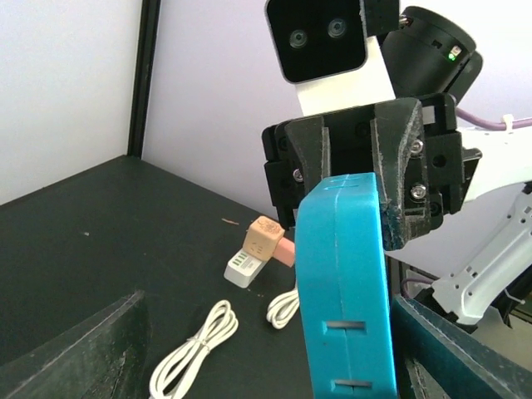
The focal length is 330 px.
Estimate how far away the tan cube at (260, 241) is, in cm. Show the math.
True size ≈ 7.5 cm
Opposite edges: (253, 255), (272, 220)
Size in pixels = √((272 − 253)² + (255 − 220)²) = 40 px
Depth = focal length × true size ÷ size in pixels = 330 × 7.5 ÷ 40 = 61.9 cm
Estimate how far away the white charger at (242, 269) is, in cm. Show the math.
True size ≈ 6.0 cm
Opposite edges: (234, 283), (251, 255)
Size in pixels = √((251 − 234)² + (283 − 255)²) = 33 px
Depth = focal length × true size ÷ size in pixels = 330 × 6.0 ÷ 33 = 60.0 cm
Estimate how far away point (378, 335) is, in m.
0.064
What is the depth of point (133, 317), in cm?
8.5
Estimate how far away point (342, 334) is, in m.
0.066
